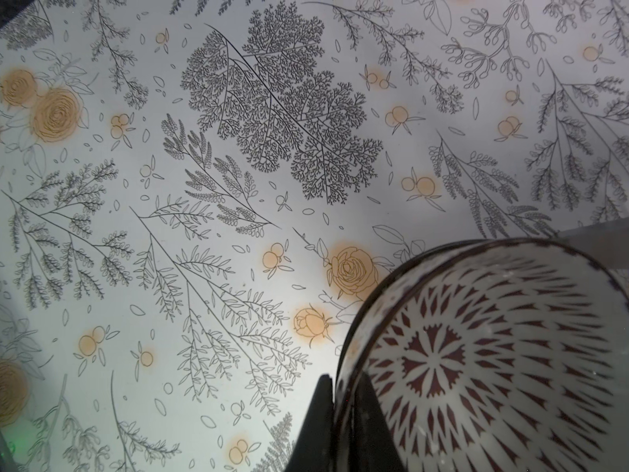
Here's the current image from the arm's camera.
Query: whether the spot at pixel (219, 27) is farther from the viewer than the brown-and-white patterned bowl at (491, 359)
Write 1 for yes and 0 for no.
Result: 1
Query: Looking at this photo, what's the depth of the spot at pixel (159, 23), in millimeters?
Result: 208mm
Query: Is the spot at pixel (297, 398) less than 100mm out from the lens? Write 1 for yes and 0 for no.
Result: 0
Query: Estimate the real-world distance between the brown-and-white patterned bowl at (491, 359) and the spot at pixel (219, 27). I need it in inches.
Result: 10.2in
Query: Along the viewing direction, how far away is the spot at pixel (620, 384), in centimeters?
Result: 8.4cm
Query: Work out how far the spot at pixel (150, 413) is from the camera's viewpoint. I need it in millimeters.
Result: 173mm
